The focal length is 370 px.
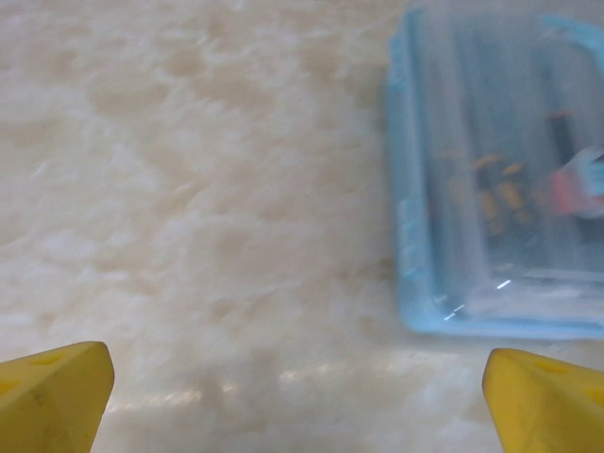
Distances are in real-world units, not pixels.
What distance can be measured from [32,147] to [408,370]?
0.35 metres

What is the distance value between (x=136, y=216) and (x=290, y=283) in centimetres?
13.2

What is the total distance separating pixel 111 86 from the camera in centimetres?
33.8

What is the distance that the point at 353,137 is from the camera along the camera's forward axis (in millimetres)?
340

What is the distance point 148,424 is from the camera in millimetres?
239

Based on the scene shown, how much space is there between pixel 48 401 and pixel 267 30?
39.3 centimetres

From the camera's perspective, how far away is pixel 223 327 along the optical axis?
0.873 feet

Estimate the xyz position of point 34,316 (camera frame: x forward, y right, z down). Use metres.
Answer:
(0.257, -0.183, 0.061)

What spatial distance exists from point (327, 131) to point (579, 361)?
10.77 inches

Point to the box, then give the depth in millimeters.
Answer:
(501, 170), 237 millimeters

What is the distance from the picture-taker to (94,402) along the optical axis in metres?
0.09

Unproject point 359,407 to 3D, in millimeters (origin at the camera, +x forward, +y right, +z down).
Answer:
(254, 44, 122)

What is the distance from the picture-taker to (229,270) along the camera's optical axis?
0.928 ft

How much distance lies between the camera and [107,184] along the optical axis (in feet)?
0.99

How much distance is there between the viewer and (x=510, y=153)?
0.24 metres

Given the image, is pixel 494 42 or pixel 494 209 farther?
pixel 494 42

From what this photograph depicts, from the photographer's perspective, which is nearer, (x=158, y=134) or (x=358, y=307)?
(x=358, y=307)

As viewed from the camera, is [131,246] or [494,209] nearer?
[494,209]
